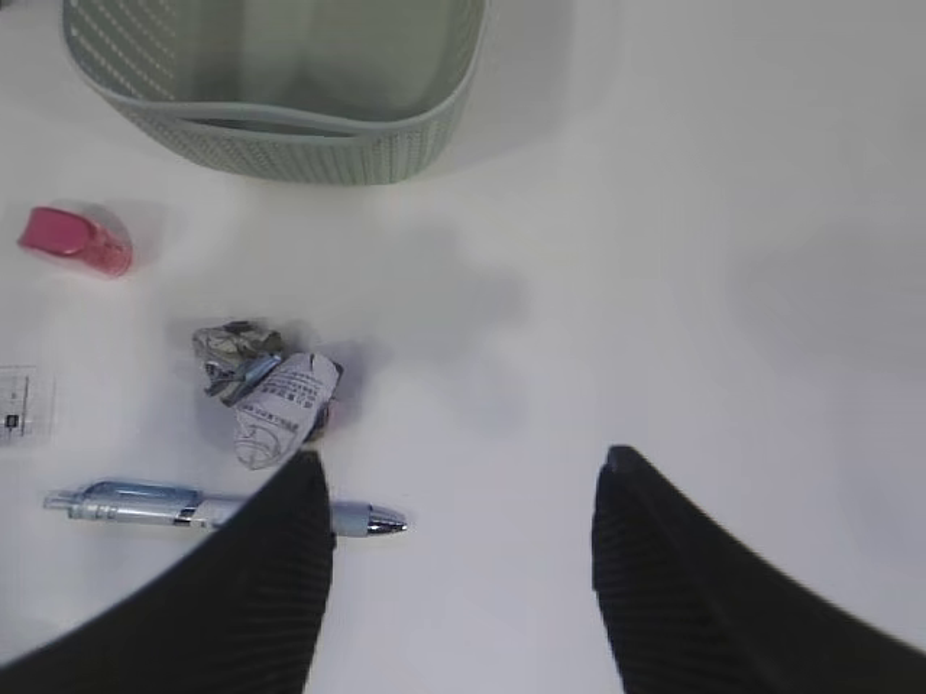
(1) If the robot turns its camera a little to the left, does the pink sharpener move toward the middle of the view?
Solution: Yes
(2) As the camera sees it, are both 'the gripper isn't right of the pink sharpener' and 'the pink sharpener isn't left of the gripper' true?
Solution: No
